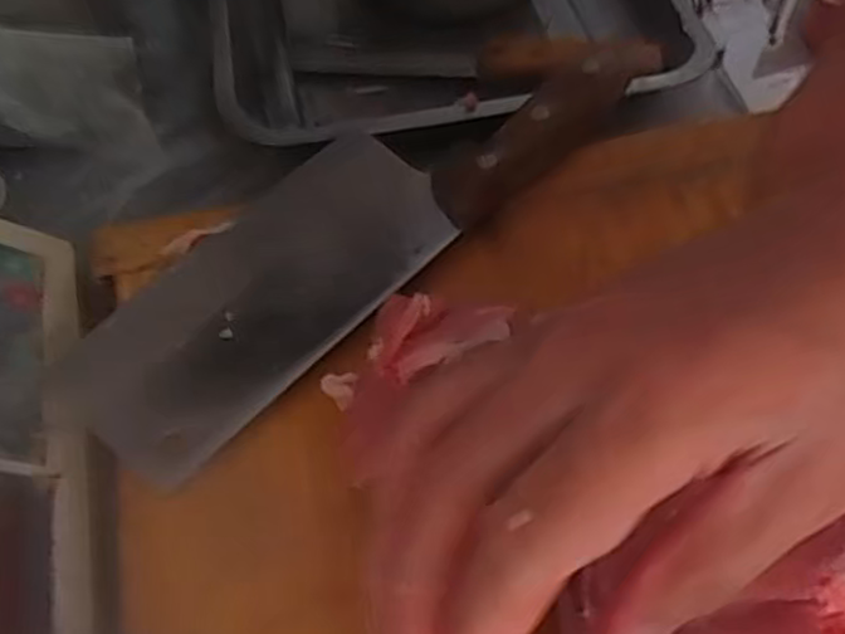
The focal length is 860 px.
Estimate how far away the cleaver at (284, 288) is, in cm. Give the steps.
Endpoints: (105, 445), (416, 167)
Real size ≈ 19.3 cm
Size in pixels = √((416 − 105)² + (445 − 167)²) = 417 px
Distance = focal length × real size / size in pixels = 860 × 19.3 / 417 = 39.8 cm
